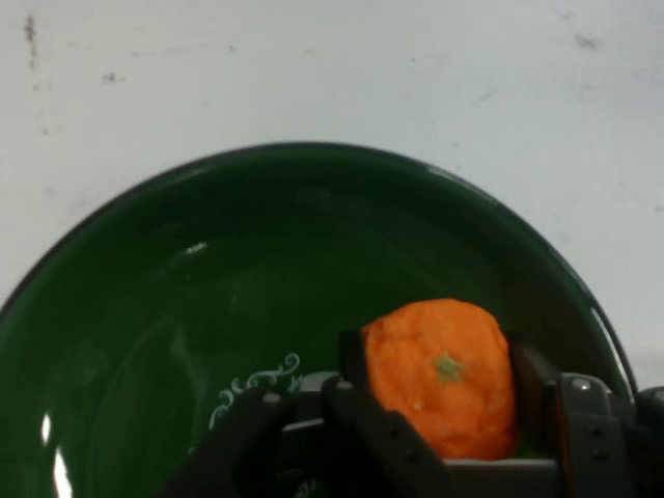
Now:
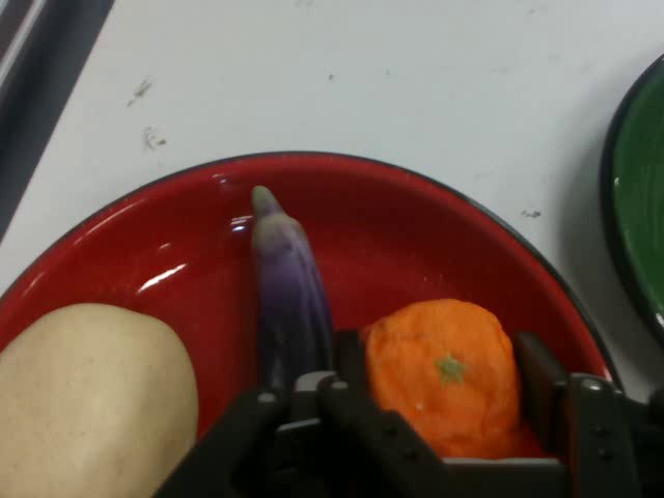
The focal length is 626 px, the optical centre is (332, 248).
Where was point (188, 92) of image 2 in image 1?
out of view
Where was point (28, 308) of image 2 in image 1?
out of view
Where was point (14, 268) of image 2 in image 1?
out of view
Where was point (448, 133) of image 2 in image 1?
out of view
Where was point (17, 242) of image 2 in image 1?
out of view
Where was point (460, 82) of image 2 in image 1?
out of view
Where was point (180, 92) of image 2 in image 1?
out of view
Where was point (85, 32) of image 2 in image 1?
out of view
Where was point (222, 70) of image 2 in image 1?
out of view
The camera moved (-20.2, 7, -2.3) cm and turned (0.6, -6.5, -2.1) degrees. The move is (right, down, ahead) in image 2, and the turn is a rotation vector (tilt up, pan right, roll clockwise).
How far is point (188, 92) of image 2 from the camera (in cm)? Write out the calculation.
Match in image 1: out of view, so can't triangulate
Estimated depth ≈ 33.5 cm
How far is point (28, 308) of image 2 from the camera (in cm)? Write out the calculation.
Match in image 1: out of view, so can't triangulate
Estimated depth ≈ 23.8 cm
